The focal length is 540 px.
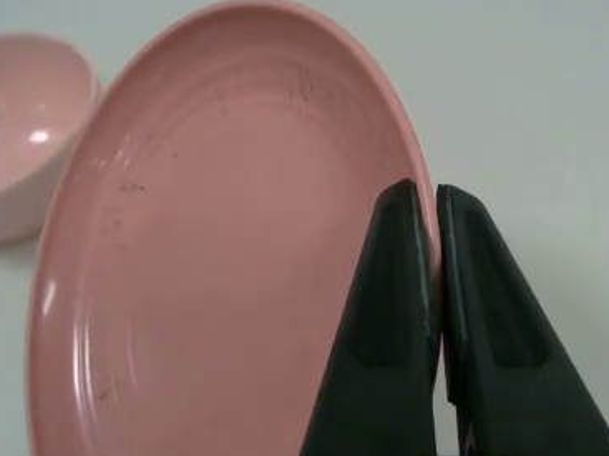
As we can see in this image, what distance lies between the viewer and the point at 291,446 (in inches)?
5.52

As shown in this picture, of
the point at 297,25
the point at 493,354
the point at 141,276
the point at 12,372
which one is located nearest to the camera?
the point at 493,354

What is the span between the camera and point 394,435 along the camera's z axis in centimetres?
6.8

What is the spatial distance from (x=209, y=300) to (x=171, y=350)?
0.02m

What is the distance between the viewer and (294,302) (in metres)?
0.15

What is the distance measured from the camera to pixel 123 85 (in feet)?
0.59

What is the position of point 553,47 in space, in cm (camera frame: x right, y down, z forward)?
(20.6, -15.1, 42.0)

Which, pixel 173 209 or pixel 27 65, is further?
pixel 27 65

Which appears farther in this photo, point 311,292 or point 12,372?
point 12,372

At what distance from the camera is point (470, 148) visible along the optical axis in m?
0.37

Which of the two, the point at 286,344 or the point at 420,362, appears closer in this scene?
the point at 420,362

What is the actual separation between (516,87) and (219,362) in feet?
1.11

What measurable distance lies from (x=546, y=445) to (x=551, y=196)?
12.05 inches

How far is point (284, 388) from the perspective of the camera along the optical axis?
146mm

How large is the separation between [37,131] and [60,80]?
0.04 metres

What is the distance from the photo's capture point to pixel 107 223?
19.8 cm

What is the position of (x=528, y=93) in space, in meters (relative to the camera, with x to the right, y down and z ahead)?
(0.172, -0.104, 0.394)

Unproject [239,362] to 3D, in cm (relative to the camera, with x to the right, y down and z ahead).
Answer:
(-1.8, 3.8, 16.0)

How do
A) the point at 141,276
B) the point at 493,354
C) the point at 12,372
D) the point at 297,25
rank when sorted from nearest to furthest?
the point at 493,354, the point at 297,25, the point at 141,276, the point at 12,372

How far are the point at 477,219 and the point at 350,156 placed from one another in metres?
0.05

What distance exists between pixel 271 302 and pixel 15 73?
12.60 inches

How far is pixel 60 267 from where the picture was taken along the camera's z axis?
0.20 metres

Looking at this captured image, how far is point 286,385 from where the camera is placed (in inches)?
5.75
